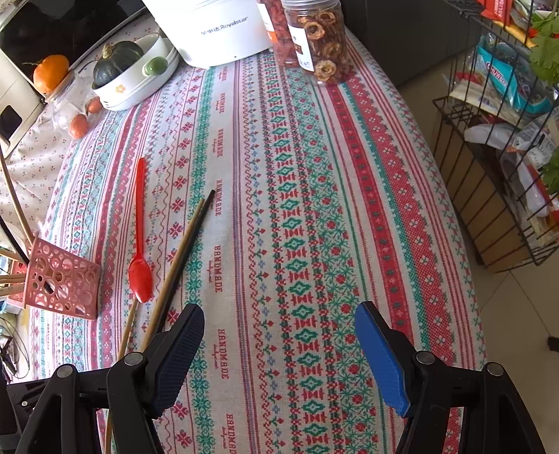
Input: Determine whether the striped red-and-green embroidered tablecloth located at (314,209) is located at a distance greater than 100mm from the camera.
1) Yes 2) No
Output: 1)
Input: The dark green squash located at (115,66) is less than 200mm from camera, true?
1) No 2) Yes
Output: 1)
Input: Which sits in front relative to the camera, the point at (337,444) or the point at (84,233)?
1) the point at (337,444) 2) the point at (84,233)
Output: 1)
